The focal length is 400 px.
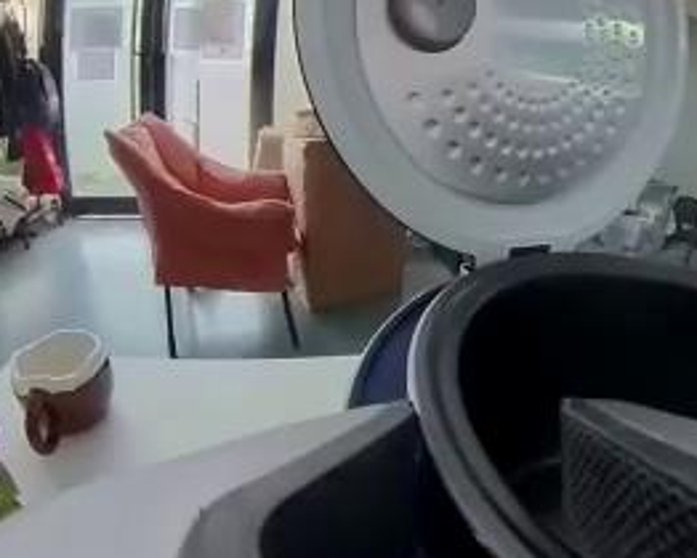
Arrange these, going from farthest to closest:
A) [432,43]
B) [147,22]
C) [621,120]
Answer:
[147,22] → [621,120] → [432,43]

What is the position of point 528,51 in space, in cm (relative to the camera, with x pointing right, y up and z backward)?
(7.9, 10.7, -15.5)

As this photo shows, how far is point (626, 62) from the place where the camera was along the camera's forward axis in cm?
20.6

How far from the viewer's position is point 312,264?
6.233ft

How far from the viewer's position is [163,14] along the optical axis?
2.479m

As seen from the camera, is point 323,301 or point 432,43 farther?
point 323,301

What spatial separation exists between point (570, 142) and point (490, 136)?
0.290 feet

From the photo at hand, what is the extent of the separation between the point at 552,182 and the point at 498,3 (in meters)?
0.094

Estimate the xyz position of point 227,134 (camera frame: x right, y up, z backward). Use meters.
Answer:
(-0.926, 1.024, -2.941)

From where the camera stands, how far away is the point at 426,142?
16.0 centimetres

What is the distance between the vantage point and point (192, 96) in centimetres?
277.8

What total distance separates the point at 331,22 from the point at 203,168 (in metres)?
1.903

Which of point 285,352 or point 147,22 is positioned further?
point 147,22

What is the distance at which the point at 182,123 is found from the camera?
9.351 ft

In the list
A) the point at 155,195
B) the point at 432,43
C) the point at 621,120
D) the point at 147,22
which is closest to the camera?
the point at 432,43

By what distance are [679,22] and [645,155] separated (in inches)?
4.16

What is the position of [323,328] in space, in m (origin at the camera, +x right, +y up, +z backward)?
(-0.118, -0.225, -1.927)

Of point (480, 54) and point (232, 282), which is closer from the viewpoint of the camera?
point (480, 54)

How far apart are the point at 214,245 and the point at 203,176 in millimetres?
508

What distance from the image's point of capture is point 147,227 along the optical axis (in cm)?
154.2

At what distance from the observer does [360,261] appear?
2013 mm

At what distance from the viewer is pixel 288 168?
194.3cm

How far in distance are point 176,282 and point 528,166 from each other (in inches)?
62.50
